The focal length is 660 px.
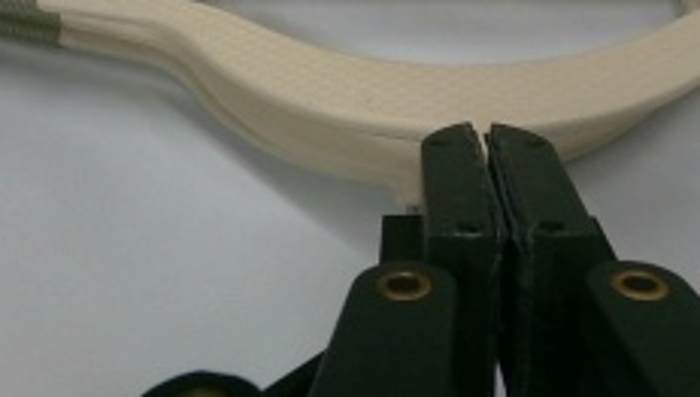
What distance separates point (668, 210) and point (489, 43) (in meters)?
0.063

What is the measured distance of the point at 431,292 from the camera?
7.1 centimetres

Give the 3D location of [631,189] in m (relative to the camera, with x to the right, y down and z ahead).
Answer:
(0.065, -0.002, 0.147)

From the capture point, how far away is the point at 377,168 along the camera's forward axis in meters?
0.143

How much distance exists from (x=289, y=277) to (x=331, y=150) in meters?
0.030

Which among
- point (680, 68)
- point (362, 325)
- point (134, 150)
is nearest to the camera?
point (362, 325)

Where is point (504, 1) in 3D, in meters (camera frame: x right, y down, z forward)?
(0.043, -0.055, 0.176)

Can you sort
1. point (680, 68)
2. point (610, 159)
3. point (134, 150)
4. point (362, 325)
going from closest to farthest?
point (362, 325), point (680, 68), point (610, 159), point (134, 150)

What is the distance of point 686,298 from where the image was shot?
0.218 feet

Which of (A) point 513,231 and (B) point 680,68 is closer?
(A) point 513,231

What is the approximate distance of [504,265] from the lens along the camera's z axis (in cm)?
8.2

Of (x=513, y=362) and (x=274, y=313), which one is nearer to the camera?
(x=513, y=362)

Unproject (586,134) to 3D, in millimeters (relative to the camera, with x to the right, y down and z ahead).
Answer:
(50, -13, 135)

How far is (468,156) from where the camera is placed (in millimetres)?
95

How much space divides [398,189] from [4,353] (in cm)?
9.2

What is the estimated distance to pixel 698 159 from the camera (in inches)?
5.81

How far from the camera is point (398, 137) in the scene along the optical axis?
0.412 feet

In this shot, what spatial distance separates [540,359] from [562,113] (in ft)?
0.201

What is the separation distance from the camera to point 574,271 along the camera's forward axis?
7.5 cm

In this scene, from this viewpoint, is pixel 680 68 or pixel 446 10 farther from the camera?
pixel 446 10

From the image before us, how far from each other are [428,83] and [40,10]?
10.9cm

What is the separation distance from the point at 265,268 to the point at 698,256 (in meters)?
0.096

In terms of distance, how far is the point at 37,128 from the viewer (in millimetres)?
180
